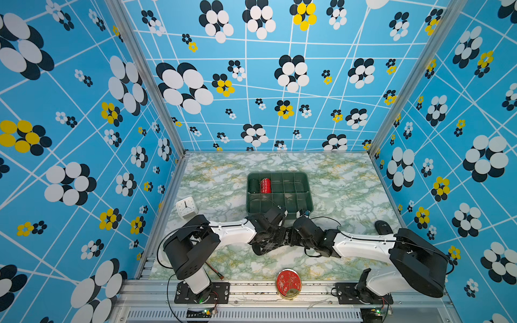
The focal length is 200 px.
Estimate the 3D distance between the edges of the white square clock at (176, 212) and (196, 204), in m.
0.10
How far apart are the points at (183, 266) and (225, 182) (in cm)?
66.2
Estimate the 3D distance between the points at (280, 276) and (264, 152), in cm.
69.7
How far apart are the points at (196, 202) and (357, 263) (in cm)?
78.7
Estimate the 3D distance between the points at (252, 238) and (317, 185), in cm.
56.3
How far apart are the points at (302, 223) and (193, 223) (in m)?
0.37
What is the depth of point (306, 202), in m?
0.99
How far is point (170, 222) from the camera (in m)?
0.95
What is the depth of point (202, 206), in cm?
99.6
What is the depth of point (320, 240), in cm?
67.8
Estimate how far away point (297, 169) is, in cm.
113.9
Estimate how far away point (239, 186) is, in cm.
107.0
